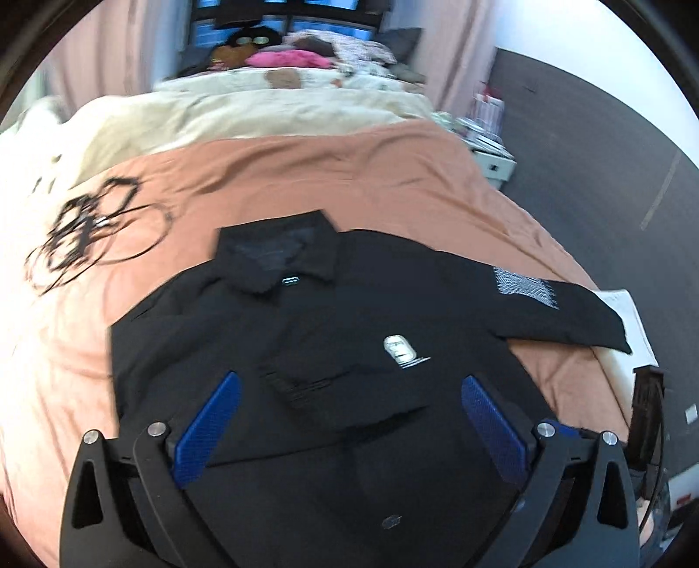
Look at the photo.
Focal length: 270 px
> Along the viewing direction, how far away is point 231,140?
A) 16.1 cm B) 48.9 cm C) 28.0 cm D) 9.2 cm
B) 48.9 cm
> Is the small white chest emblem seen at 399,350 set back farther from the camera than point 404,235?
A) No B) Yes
A) No
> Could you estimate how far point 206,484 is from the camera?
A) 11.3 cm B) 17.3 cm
B) 17.3 cm
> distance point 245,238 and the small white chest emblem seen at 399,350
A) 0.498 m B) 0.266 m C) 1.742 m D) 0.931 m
B) 0.266 m
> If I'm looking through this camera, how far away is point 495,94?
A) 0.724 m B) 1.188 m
B) 1.188 m
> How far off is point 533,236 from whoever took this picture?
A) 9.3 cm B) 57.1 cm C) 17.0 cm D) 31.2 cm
B) 57.1 cm
